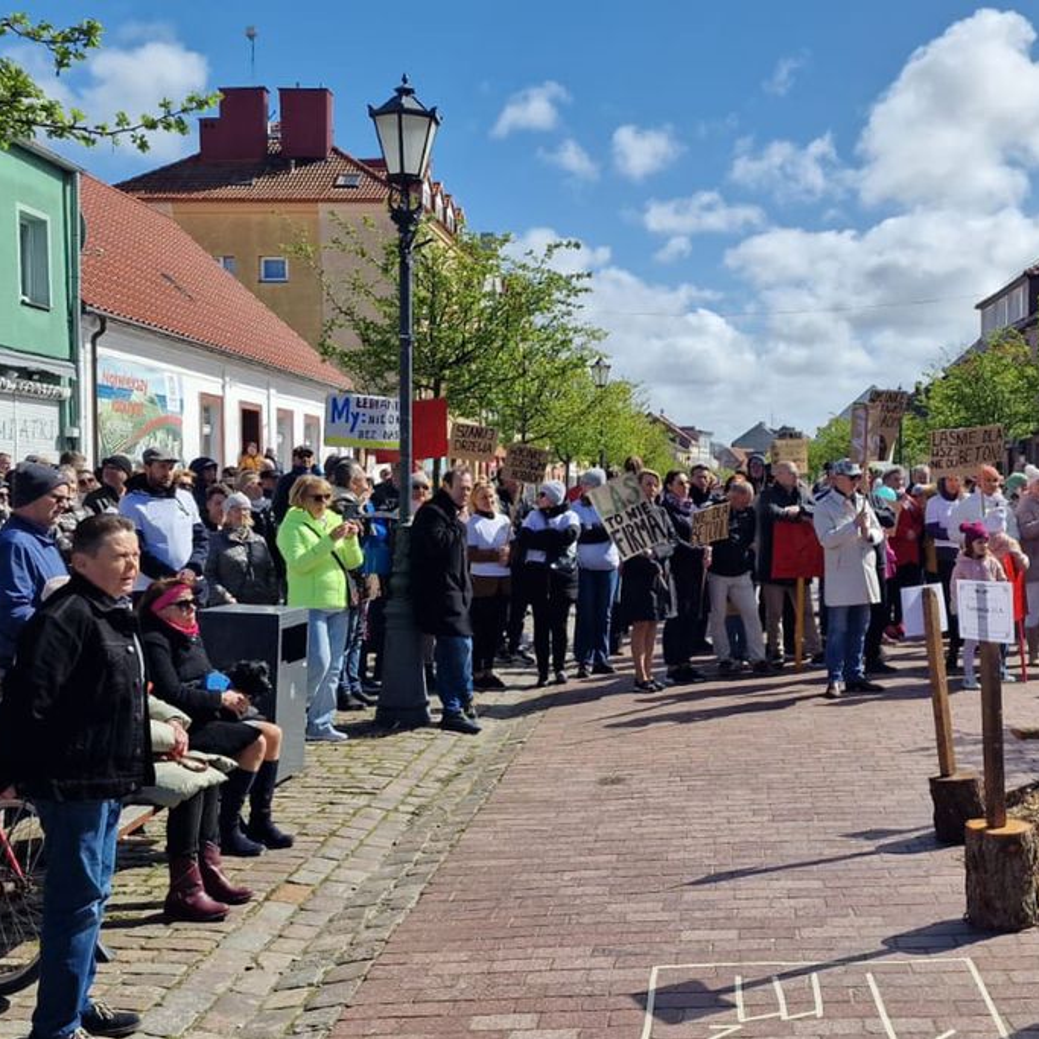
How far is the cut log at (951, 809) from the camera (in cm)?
678.5
